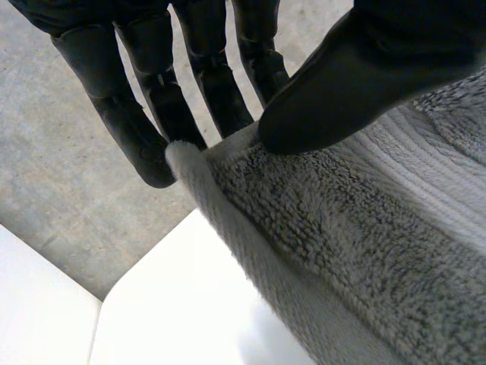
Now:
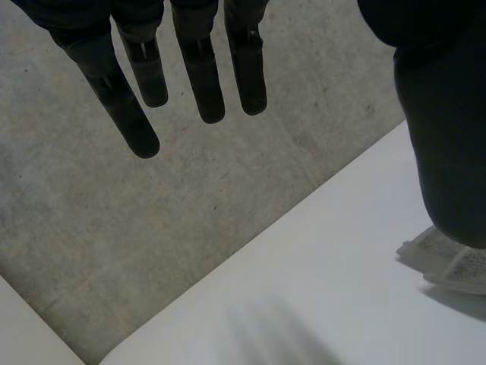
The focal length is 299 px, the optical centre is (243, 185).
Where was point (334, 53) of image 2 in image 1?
out of view
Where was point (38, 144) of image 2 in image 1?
[0, 68]
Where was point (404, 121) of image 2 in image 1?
hidden
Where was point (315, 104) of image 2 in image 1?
[300, 12]
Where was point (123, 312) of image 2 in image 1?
[124, 243]
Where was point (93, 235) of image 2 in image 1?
[81, 167]
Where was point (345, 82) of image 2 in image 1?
out of view
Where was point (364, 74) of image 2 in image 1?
out of view
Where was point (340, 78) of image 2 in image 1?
out of view
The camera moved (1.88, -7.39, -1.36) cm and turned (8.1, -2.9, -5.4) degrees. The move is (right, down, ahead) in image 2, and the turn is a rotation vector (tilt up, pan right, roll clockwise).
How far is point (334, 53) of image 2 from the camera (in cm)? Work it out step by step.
In image 1: out of view, so can't triangulate
Estimated depth ≈ 65.4 cm
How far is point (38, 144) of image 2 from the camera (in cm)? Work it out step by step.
In image 1: (0, 68)
Lens distortion: small
Without the rotation = (0, 68) rotated by (-8.1, 2.9, 5.4) degrees = (44, 98)
Disparity in y = 98 - 144 = -46 px
Pixels from centre = 98 - 185 = -87 px
Depth = (focal length * move down - pixels from centre * move ahead) / disparity = (299 * (-7.39) - (-87) * (-1.36)) / (-46) = (-2209.61 - 118.32) / (-46) = -2327.93 / (-46) = 50.6 cm
